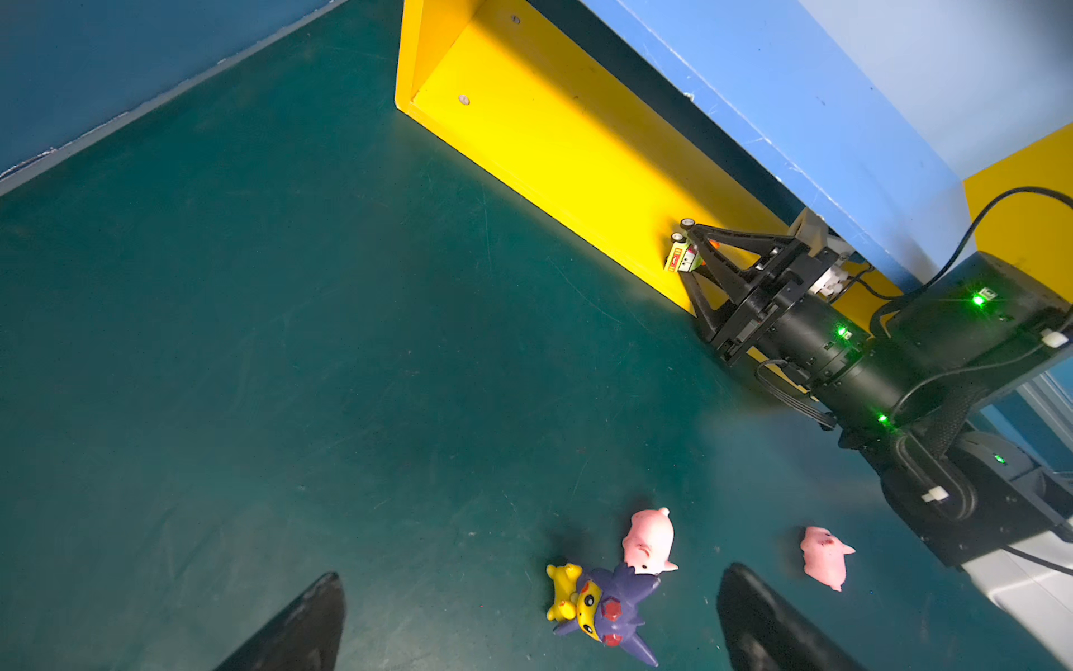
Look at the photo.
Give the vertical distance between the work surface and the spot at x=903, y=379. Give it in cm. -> roughly 12.7 cm
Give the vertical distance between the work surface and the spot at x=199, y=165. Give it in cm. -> roughly 0.0 cm
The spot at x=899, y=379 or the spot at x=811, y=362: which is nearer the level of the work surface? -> the spot at x=811, y=362
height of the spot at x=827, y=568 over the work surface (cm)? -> roughly 2.2 cm
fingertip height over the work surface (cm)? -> roughly 14.9 cm
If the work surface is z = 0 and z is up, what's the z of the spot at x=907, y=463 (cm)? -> roughly 12.6 cm
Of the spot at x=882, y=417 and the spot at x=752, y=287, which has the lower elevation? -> the spot at x=752, y=287
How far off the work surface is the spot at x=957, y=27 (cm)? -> roughly 17.4 cm
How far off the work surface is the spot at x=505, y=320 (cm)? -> roughly 0.0 cm
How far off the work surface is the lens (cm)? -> roughly 24.5 cm
